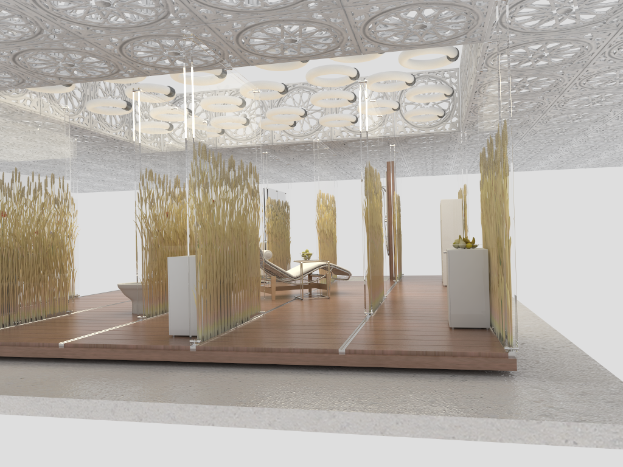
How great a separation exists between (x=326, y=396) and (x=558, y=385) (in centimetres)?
157

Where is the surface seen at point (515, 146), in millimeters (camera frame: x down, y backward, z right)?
(-1925, -11899, 4502)

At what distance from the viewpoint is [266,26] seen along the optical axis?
16.0 ft

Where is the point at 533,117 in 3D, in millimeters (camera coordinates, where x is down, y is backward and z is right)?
(-1934, -9005, 3711)

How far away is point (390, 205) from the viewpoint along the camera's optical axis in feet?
36.1

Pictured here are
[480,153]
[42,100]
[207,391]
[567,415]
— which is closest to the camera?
[567,415]

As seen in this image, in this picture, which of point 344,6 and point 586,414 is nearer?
point 586,414

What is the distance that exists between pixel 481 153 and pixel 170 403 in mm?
3755

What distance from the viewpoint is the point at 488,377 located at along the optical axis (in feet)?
12.7

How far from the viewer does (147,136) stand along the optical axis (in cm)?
620

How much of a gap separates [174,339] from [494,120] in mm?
3263

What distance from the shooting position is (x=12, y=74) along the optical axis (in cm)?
608

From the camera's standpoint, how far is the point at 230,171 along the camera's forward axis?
528cm

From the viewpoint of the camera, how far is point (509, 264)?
4.02 metres

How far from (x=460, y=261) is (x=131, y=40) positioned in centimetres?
372

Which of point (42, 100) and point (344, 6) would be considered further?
point (42, 100)

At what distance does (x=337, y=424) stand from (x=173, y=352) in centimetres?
180

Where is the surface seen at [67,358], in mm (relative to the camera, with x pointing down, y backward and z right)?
(1133, -4888, -2213)

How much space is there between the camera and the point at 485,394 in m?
3.46

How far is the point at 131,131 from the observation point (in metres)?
10.4

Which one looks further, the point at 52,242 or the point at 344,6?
the point at 52,242

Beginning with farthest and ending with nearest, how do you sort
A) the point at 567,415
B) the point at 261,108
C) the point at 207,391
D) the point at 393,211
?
the point at 261,108 → the point at 393,211 → the point at 207,391 → the point at 567,415

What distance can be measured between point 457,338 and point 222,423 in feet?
7.01
